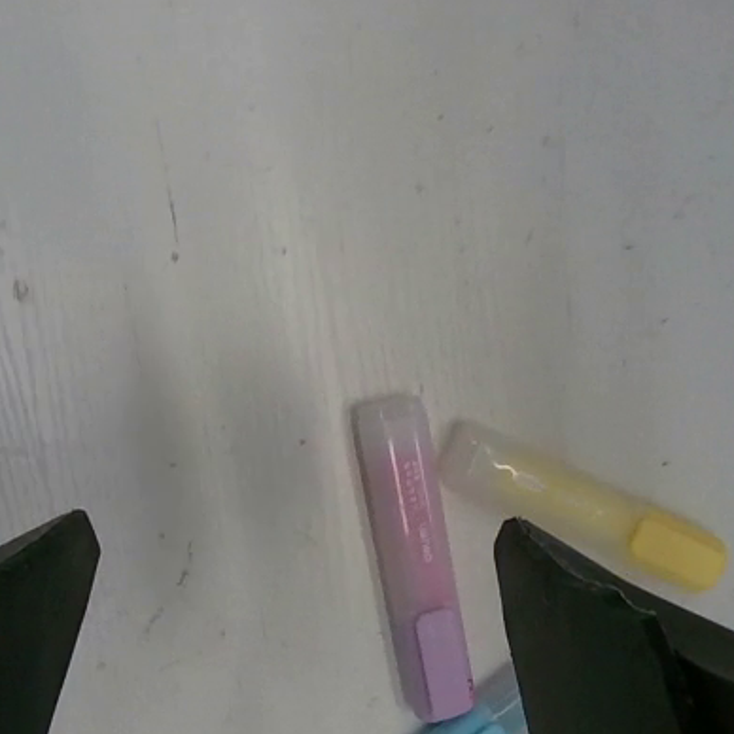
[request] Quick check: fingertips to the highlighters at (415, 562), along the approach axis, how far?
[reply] 1.9 inches
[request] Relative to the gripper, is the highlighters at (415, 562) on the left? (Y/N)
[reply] N
